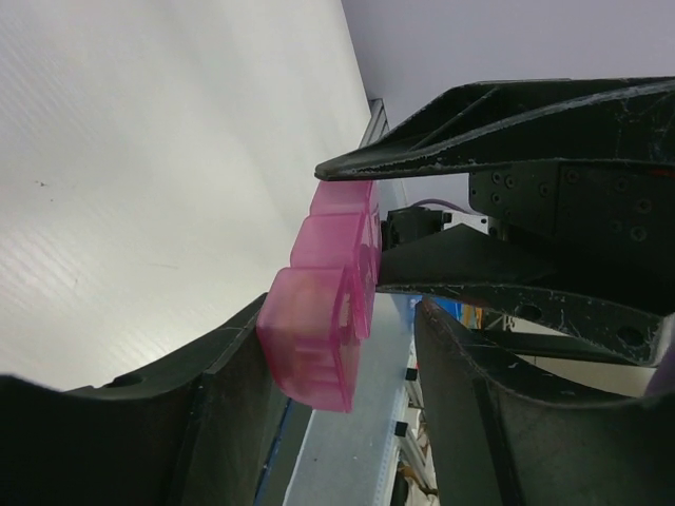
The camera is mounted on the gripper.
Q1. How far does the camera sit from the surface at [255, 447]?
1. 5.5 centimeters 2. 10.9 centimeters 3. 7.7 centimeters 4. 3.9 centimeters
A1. 2

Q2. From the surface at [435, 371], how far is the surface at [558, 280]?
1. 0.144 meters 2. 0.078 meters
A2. 2

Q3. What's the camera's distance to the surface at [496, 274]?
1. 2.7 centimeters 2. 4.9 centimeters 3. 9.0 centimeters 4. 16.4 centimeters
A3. 4

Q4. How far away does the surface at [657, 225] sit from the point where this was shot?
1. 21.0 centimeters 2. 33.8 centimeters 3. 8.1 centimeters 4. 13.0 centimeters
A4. 4

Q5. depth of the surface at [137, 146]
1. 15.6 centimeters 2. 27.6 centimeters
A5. 2

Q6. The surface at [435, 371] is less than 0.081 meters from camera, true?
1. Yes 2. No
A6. 2

